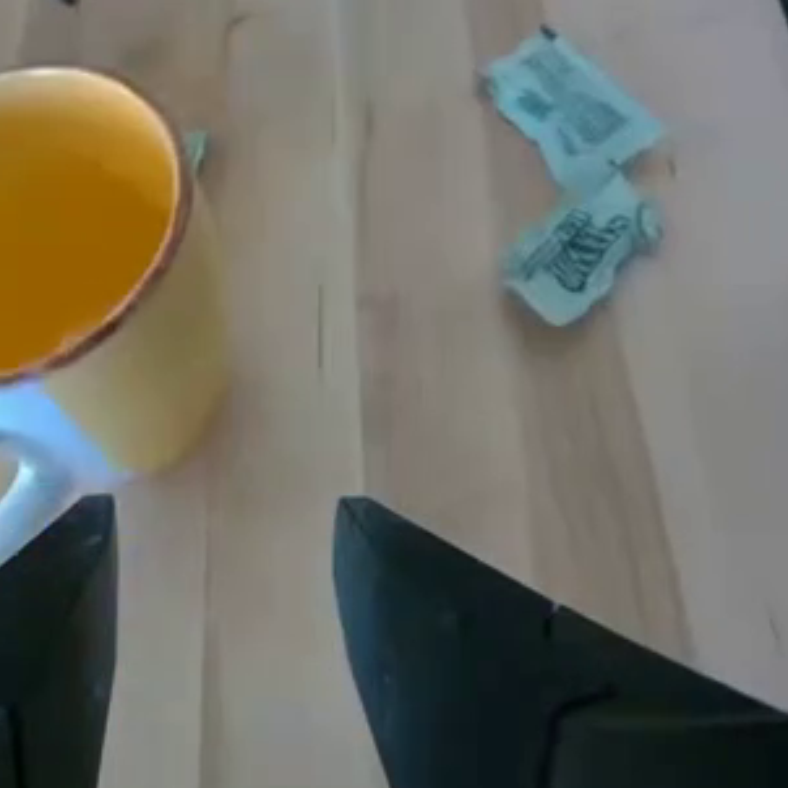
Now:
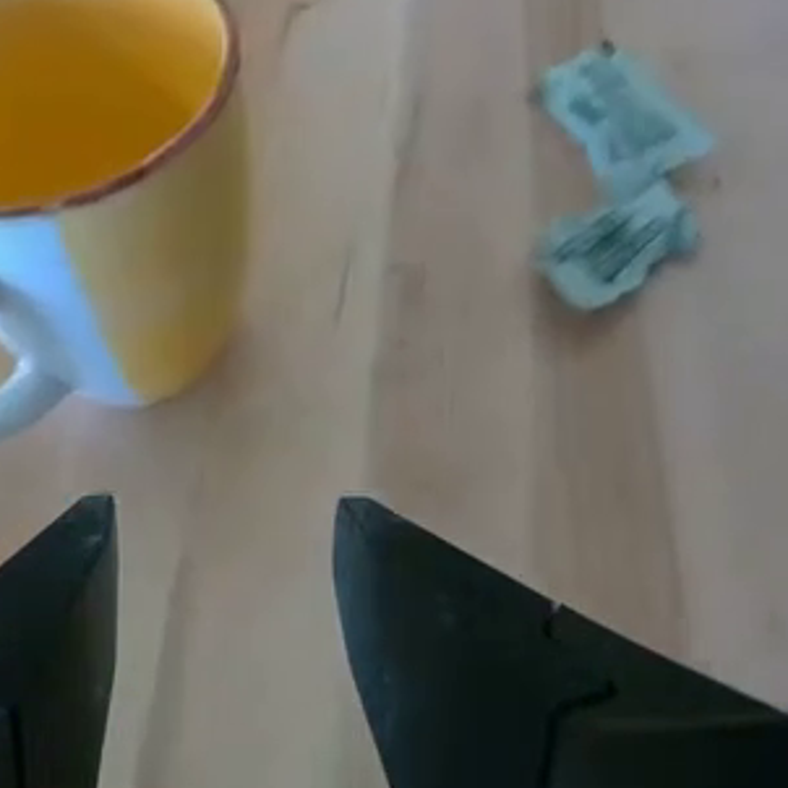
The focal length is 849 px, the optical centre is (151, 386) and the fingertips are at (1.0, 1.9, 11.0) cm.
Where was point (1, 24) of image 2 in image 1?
out of view
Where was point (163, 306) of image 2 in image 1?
[151, 412]
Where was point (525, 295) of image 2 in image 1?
[498, 312]
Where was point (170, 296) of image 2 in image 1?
[157, 402]
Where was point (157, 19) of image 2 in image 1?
[103, 127]
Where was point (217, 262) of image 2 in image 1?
[198, 359]
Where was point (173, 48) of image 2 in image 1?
[123, 147]
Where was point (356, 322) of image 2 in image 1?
[338, 366]
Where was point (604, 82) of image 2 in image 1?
[548, 72]
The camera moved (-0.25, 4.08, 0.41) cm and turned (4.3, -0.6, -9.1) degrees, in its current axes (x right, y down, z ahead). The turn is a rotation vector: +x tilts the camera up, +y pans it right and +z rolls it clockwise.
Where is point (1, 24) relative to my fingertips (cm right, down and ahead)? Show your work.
Same point in image 1: out of view, so can't triangulate
Estimated depth ≈ 21.1 cm
Right of the camera = (x - centre x) * depth / focal length = (1 - 151) * 21.1 / 849 = -3.7 cm
Down from the camera = (y - centre y) * depth / focal length = (24 - 386) * 21.1 / 849 = -9.0 cm
Offset = (right, down, depth) - fingertips = (-3.7, -9.0, 21.1) - (1.0, 1.9, 11.0) = (-4.7, -10.9, 10.1) cm
Between the fingers? no
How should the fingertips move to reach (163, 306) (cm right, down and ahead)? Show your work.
Same point in image 1: (151, 412)
Lens distortion: small
Without the rotation = (151, 412) rotated by (-4.3, 0.6, 9.1) degrees = (151, 476)
Parallax in y = 476 - 306 = 170 px
Pixels from centre = 476 - 386 = 90 px
Depth = (focal length * move down - pixels from centre * move ahead) / parallax = (849 * 4.08 - 90 * 0.41) / 170 = (3463.92 - 36.9) / 170 = 3427.02 / 170 = 20.2 cm
Right of the camera = (x - centre x) * depth / focal length = (163 - 151) * 20.2 / 849 = 0.3 cm
Down from the camera = (y - centre y) * depth / focal length = (306 - 386) * 20.2 / 849 = -1.9 cm
Offset = (right, down, depth) - fingertips = (0.3, -1.9, 20.2) - (1.0, 1.9, 11.0) = (-0.7, -3.8, 9.2) cm
Between the fingers? no
